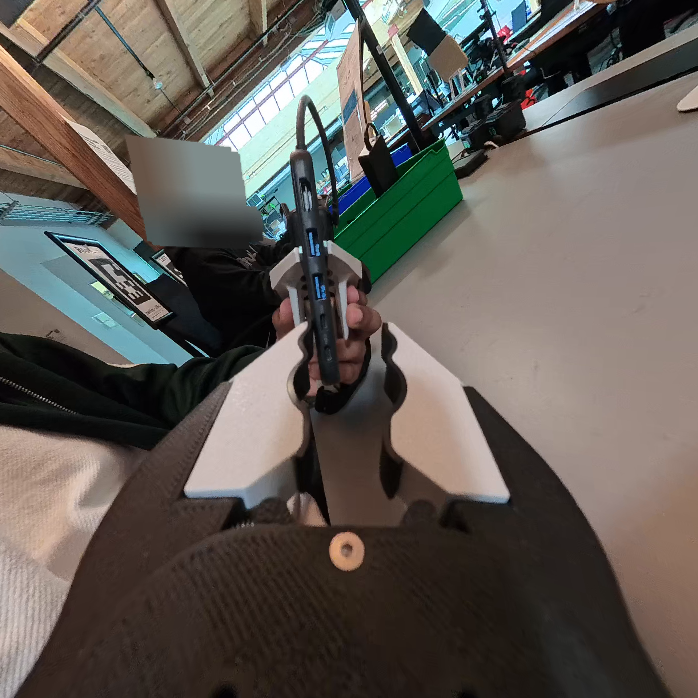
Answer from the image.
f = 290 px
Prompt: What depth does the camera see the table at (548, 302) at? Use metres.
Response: 0.227 metres.

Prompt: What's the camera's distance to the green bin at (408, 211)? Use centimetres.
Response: 48.7 centimetres.

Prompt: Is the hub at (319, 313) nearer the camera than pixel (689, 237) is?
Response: Yes.

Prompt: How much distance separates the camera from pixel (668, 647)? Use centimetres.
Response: 9.2 centimetres.

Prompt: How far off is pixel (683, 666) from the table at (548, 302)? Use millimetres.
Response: 199 millimetres.

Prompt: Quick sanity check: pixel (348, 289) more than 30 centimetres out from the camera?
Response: No.

